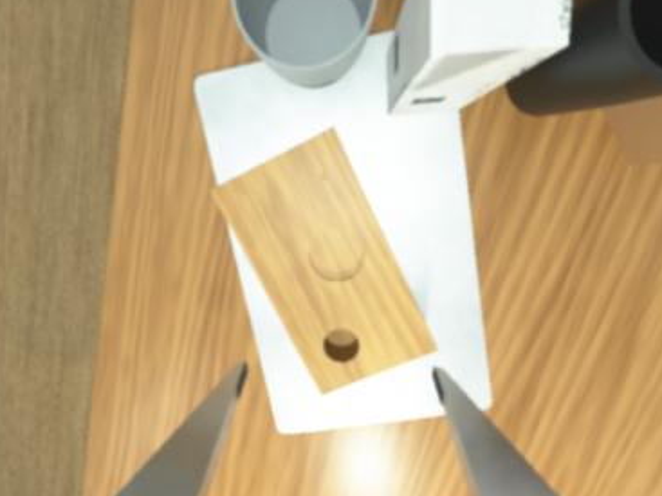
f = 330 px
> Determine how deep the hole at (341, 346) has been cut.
roughly 1.0 in
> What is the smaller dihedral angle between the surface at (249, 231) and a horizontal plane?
roughly 0°
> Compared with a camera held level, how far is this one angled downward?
roughly 77°
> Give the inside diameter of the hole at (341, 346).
roughly 1.1 in
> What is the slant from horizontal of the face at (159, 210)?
roughly 0°
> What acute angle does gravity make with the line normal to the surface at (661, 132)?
roughly 90°
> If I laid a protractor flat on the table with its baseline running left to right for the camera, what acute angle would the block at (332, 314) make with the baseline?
roughly 64°
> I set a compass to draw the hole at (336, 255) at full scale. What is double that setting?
roughly 1.6 in
